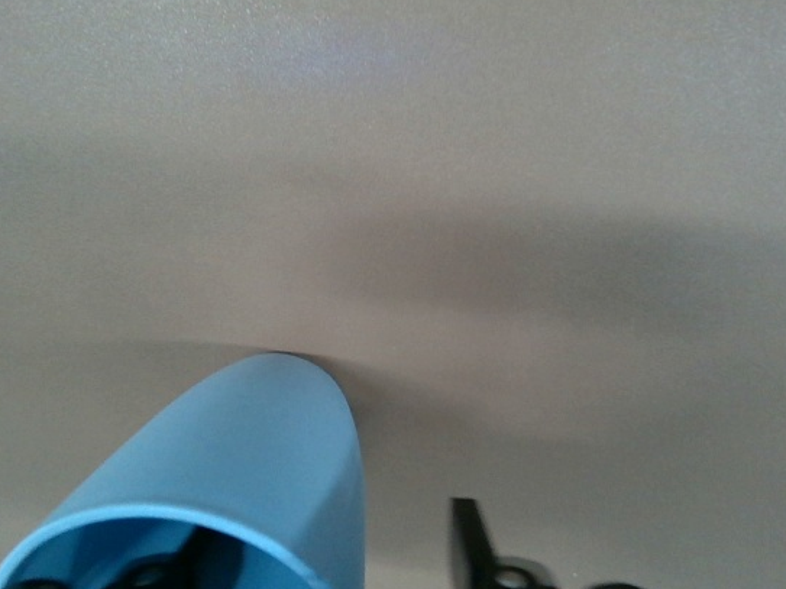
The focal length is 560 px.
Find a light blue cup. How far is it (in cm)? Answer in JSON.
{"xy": [249, 458], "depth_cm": 12.3}
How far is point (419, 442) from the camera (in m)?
0.21
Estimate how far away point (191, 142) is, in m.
0.18
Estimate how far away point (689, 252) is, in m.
0.18
